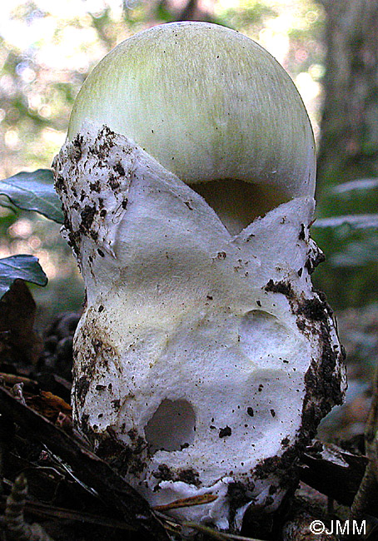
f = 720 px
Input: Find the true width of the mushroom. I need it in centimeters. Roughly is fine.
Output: 4 centimeters
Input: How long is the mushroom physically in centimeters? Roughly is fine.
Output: 8 centimeters
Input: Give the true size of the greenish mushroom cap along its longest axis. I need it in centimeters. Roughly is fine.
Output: 4 centimeters
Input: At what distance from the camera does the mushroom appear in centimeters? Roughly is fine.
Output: 11 centimeters
